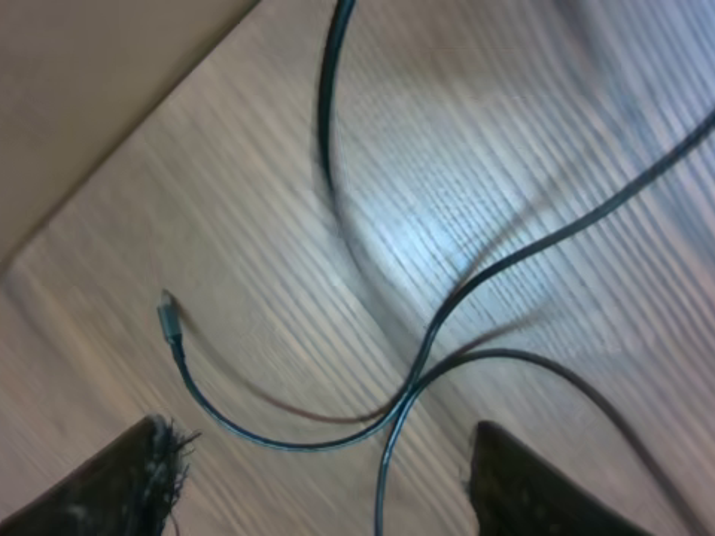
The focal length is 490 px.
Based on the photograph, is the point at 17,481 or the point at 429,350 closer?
the point at 429,350

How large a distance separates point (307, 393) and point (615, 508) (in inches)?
8.01

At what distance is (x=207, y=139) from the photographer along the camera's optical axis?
0.856 ft

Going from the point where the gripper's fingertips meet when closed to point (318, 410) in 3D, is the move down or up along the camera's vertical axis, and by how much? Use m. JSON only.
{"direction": "down", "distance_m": 0.059}

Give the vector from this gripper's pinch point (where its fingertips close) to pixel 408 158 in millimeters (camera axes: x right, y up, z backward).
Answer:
(31, 90, -152)

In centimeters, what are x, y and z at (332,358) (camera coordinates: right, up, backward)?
(-1.6, -5.6, -30.1)

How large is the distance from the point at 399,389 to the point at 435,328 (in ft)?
0.16

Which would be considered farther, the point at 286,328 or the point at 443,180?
the point at 286,328

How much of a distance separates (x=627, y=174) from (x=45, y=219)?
0.34 metres

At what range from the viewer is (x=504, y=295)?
0.27 m

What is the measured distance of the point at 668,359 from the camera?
0.864ft

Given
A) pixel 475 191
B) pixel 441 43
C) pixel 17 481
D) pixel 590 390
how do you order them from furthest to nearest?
pixel 17 481 → pixel 590 390 → pixel 475 191 → pixel 441 43

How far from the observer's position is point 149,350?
1.069ft

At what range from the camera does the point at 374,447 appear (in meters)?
0.32

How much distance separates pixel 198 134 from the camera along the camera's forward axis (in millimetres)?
261

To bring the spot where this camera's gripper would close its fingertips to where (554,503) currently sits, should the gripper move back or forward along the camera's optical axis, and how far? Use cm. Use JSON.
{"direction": "back", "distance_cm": 3.2}

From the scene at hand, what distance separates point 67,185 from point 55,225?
0.03 meters

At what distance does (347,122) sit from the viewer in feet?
0.81

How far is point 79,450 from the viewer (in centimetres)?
37.9

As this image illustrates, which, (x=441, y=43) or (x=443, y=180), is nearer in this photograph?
(x=441, y=43)

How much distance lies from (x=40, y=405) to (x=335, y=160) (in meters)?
0.31

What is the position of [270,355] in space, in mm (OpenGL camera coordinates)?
(-56, -56, -308)

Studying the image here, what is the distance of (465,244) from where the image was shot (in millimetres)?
259

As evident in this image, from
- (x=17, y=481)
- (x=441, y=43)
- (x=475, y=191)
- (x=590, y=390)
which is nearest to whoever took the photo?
(x=441, y=43)

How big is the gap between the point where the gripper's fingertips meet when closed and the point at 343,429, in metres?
0.24

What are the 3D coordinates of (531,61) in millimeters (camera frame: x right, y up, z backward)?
(78, 93, -222)

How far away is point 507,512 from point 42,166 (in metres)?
0.31
